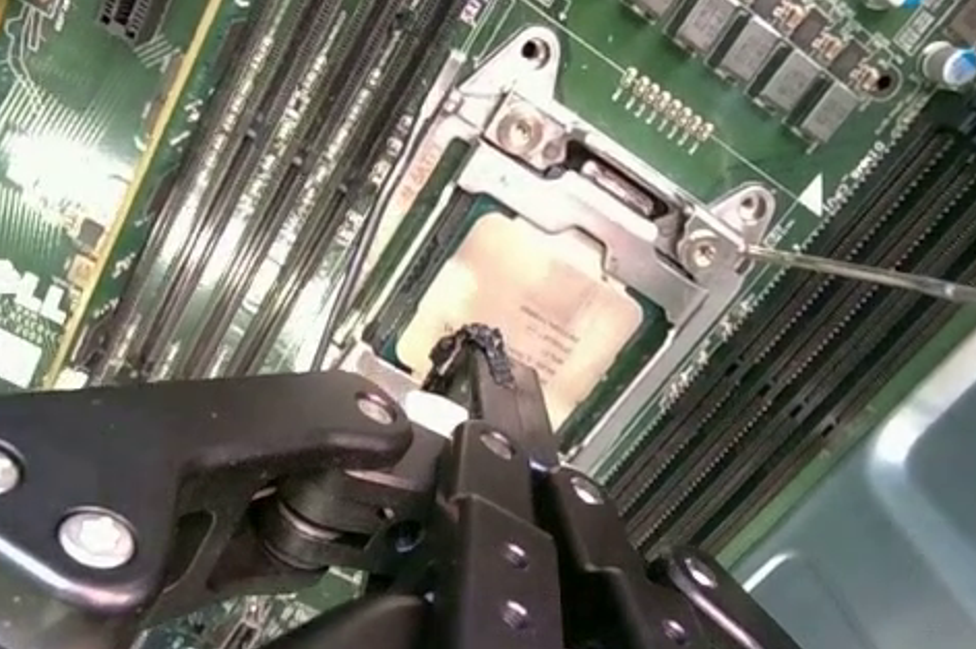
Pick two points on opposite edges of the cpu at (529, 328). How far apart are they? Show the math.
True span ~ 4.4 cm
Endpoints: (442, 266), (601, 379)
Span in the image = sqrt((601 - 442)**2 + (379 - 266)**2) = 195 px
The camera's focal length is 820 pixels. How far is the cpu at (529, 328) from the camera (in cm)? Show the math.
Distance from the camera = focal length * true span / span in the image = 820 * 4.4 / 195 = 18.5 cm
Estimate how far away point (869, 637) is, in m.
0.177
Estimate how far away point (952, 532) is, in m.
0.174
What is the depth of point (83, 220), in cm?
17.3
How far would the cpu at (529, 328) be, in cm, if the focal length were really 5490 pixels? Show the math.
Distance from the camera = focal length * true span / span in the image = 5490 * 4.4 / 195 = 123.9 cm
